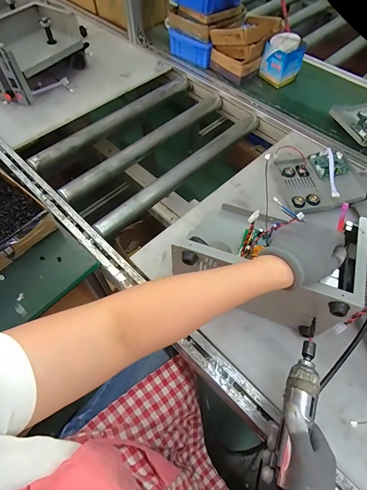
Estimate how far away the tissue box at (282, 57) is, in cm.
89.2
